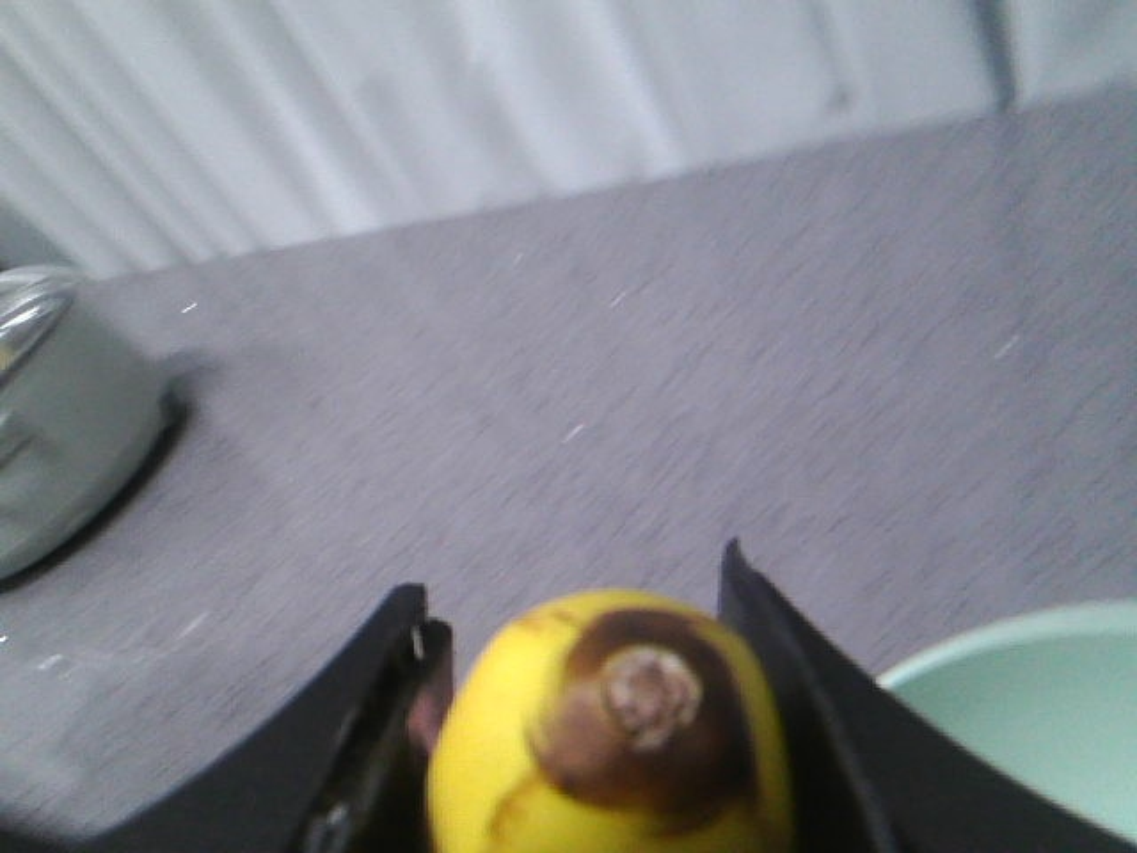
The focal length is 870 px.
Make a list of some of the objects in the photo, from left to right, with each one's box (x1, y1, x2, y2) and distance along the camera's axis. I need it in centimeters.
1. gray metal pot: [0, 267, 165, 578], 70.9 cm
2. light green bowl: [879, 601, 1137, 842], 23.2 cm

